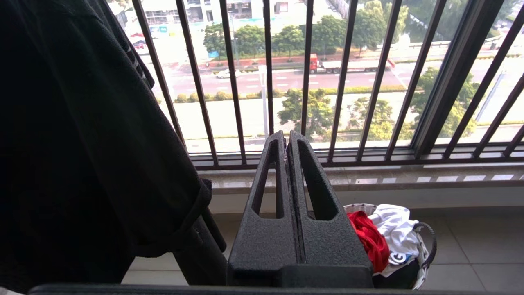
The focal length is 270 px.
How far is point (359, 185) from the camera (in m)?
1.128
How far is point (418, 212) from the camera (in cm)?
126.0
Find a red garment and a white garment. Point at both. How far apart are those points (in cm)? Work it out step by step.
Red garment: pixel (368, 237), depth: about 78.6 cm
White garment: pixel (395, 223), depth: about 88.9 cm
Gap across the image: about 13.3 cm
Depth gap = 88.9 - 78.6 = 10.3 cm
Total distance = sqrt(gap across the image^2 + depth gap^2) = sqrt(13.3^2 + 10.3^2) = 16.8 cm
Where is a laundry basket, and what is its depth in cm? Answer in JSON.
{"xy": [356, 207], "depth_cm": 97.1}
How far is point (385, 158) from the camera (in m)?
1.141
